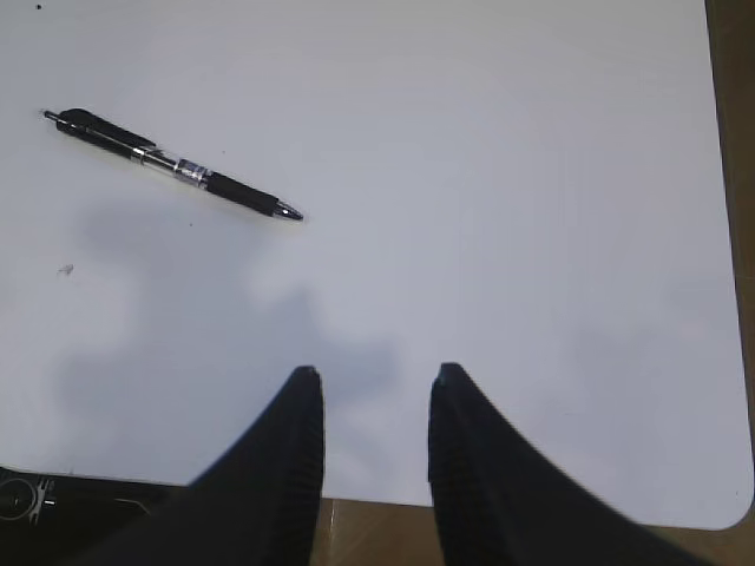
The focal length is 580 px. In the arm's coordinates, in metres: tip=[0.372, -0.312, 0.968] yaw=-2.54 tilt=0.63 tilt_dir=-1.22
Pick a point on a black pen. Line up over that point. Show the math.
Black pen: at (77, 123)
Going straight down, the gripper lands at: (304, 374)
Error right in the picture ≈ -0.120 m
Error up in the picture ≈ 0.133 m
Picture right, in the arm's axes = (cos(yaw), sin(yaw)) = (cos(-2.54), sin(-2.54)) = (-0.824, -0.566)
Picture up, in the arm's axes = (-sin(yaw), cos(yaw)) = (0.566, -0.824)
Move = error right × picture right + error up × picture up = -0.120 × (-0.824, -0.566) + 0.133 × (0.566, -0.824) = (0.174, -0.042) m
Goal = tip + move = (0.372, -0.312) + (0.174, -0.042) = (0.546, -0.354) m
Distance to move = √(0.174² + (-0.042)²) = 0.179 m
Lined up before moving (within 0.02 m)? 0.179 ≥ 0.02, so no
